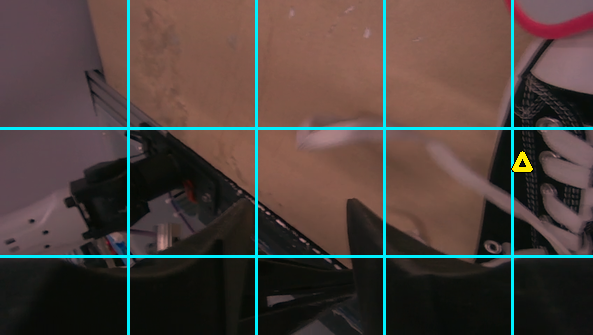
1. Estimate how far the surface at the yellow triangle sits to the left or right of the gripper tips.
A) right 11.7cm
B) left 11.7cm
A
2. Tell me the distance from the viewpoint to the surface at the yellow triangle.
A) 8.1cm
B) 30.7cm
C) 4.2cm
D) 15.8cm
D
